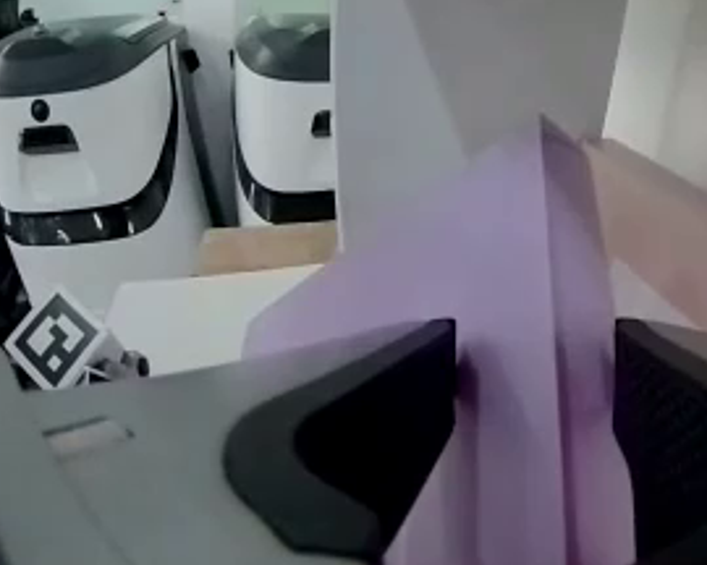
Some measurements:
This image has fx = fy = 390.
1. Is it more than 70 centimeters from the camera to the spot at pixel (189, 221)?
yes
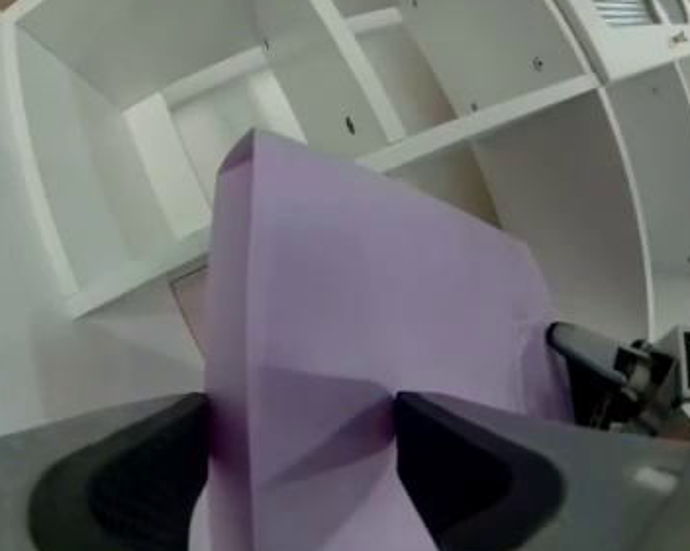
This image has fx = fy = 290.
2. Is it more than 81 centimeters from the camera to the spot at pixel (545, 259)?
no
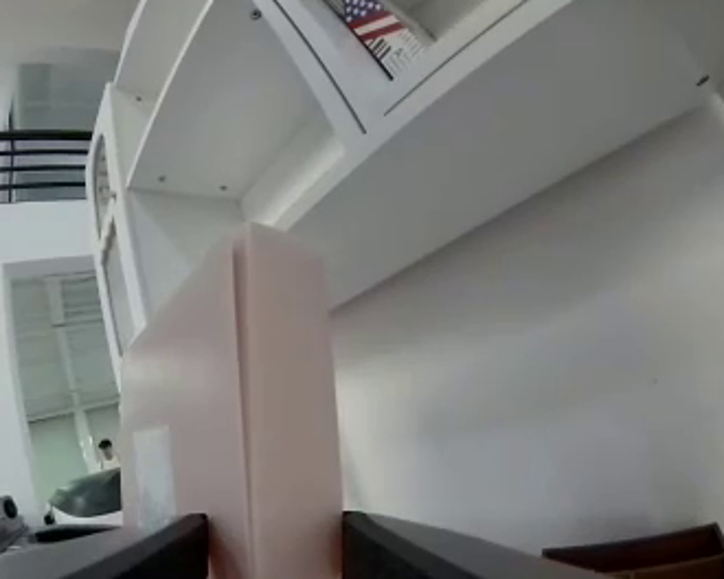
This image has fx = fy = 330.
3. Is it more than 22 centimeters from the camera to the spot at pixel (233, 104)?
yes
